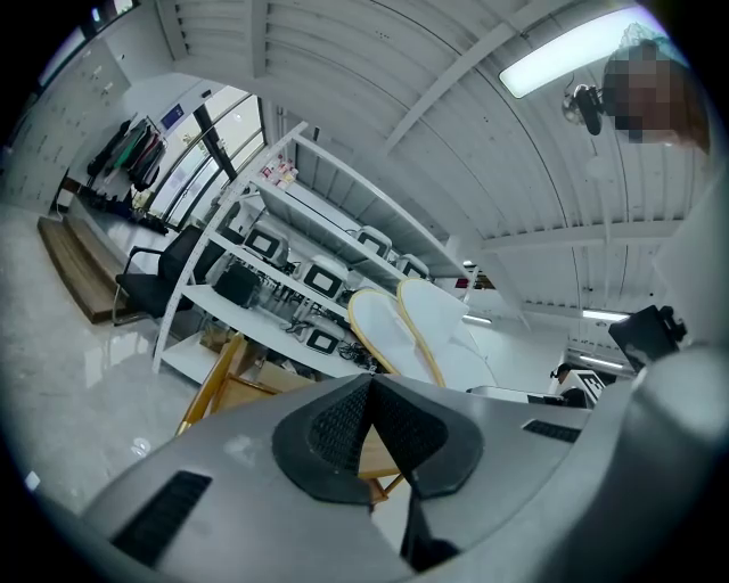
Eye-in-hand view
**Of the spot at pixel x=332, y=166 and the spot at pixel x=491, y=230, which has the smaller depth? Answer in a sentence.**
In the comparison between the spot at pixel x=332, y=166 and the spot at pixel x=491, y=230, the closer to the camera is the spot at pixel x=332, y=166.

**What's the distance to the spot at pixel x=370, y=247 from the camera position, in m? Answer in a sentence.**
The distance between the lens and the spot at pixel x=370, y=247 is 1.28 m.

**Is the gap between the camera and the spot at pixel x=288, y=159 smaller than 0.4 m? Yes or no?**
No.

**Give me the depth of the spot at pixel x=411, y=235. (Unit: m) Answer in a sentence.**
Seen from the camera, the spot at pixel x=411, y=235 lies at a depth of 1.42 m.

**If you stretched a string from the spot at pixel x=491, y=230 straight to the spot at pixel x=288, y=159, how long would it be, in m? Answer in a sentence.**
The estimated distance from the spot at pixel x=288, y=159 to the spot at pixel x=491, y=230 is 2.51 m.

**What's the depth of the spot at pixel x=457, y=224 in this frame, in m? Answer in a sentence.**
The depth of the spot at pixel x=457, y=224 is 2.09 m.

**how far between the spot at pixel x=332, y=166 and the spot at pixel x=457, y=224
(Unit: m) Answer in a sentence.**
The actual distance between the spot at pixel x=332, y=166 and the spot at pixel x=457, y=224 is close to 1.78 m.

**Along the viewing direction, how far away is the spot at pixel x=512, y=254, in m? Answer in a sentence.**
The spot at pixel x=512, y=254 lies at roughly 2.19 m from the camera.

